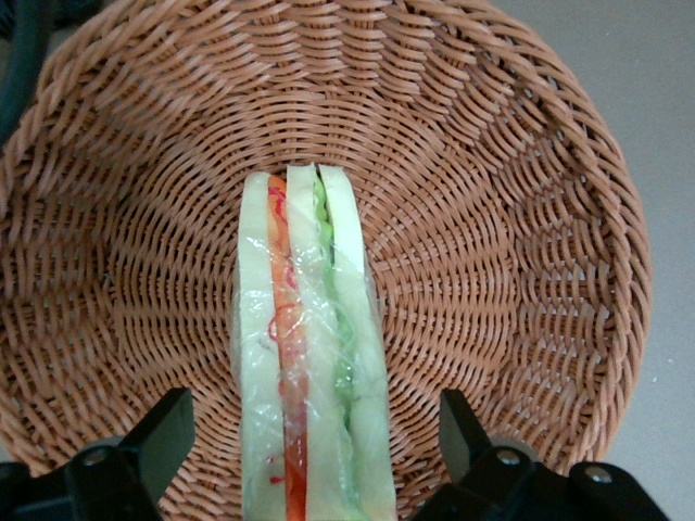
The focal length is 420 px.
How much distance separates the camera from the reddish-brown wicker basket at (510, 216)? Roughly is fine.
approximately 9 inches
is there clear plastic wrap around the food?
yes, it's wrapped in clear plastic.
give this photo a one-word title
sandwich
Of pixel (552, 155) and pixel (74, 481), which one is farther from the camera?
pixel (552, 155)
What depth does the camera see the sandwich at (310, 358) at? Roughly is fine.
approximately 6 inches
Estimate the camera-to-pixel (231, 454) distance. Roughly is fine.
approximately 9 inches
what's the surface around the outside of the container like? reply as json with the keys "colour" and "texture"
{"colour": "grey", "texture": "smooth"}
